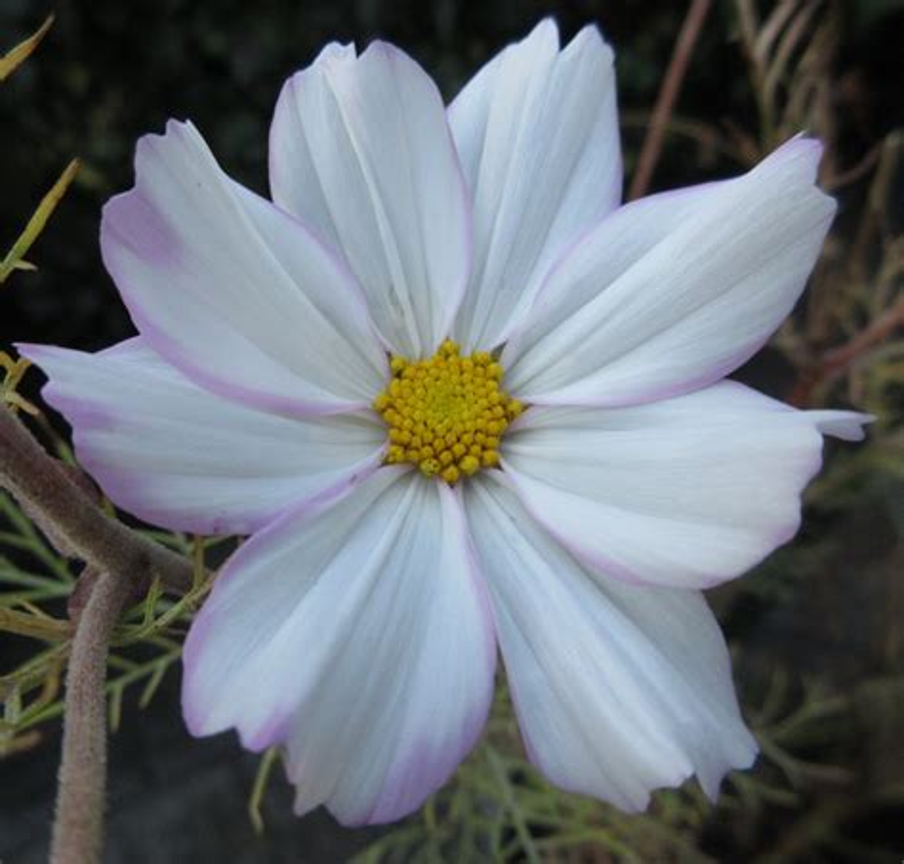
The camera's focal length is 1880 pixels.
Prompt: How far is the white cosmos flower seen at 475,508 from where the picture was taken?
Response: approximately 179 mm

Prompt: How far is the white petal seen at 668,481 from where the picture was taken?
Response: approximately 166 mm

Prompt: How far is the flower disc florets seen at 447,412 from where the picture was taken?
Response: approximately 179 mm

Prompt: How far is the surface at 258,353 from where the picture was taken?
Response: approximately 167 mm

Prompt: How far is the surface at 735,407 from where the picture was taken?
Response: approximately 166 mm

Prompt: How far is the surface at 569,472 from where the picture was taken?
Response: approximately 176 mm

